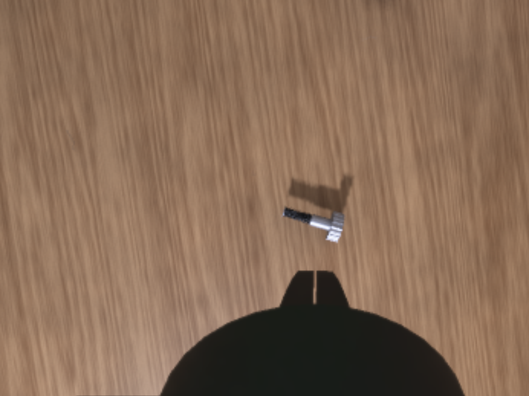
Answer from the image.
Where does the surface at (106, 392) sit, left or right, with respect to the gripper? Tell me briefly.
Easy: left.

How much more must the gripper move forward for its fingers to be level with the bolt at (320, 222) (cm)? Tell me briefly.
About 7.3 cm.

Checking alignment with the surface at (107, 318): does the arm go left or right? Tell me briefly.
Left for the surface at (107, 318).

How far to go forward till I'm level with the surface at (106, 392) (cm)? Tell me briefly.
That'd be 5.1 cm.

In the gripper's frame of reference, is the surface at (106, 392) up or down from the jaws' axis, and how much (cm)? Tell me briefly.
Just 12.3 cm down.

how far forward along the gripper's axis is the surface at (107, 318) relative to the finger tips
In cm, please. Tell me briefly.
Still 6.4 cm.

